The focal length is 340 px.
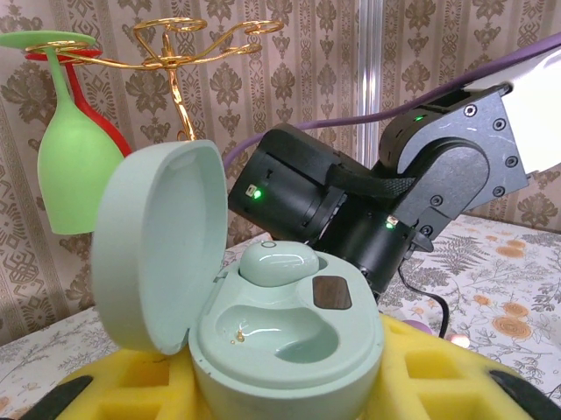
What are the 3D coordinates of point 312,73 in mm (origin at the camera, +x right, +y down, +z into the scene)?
(63, -300, 743)

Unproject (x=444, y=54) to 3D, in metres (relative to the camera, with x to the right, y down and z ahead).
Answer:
(0.352, -0.340, 0.737)

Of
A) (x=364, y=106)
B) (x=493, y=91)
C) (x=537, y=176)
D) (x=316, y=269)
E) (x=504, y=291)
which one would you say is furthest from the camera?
(x=364, y=106)

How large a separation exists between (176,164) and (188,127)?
1.045ft

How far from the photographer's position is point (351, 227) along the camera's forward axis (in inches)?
8.51

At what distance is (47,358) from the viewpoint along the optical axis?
396 millimetres

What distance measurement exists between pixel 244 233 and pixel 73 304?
0.316 metres

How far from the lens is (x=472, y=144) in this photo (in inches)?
6.81

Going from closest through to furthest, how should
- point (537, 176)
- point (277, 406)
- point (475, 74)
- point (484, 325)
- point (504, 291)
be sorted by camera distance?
point (277, 406), point (475, 74), point (484, 325), point (504, 291), point (537, 176)

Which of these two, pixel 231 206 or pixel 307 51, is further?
pixel 307 51

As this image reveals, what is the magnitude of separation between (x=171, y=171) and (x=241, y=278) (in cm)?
3.1

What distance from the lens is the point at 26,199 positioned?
1.396 feet

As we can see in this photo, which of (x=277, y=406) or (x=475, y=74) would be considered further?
(x=475, y=74)

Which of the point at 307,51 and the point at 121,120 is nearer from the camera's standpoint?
the point at 121,120

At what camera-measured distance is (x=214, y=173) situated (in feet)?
0.302

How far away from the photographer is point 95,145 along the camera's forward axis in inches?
12.24

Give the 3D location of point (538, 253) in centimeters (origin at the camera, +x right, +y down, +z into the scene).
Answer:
(43.0, 7.2, 57.0)

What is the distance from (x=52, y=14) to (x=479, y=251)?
0.713 metres

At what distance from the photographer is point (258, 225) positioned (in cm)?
22.4

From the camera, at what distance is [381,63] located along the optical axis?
2.766 feet

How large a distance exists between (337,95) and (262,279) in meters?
0.801

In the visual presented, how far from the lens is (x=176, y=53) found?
52.3cm

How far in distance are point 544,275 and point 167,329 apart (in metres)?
0.612
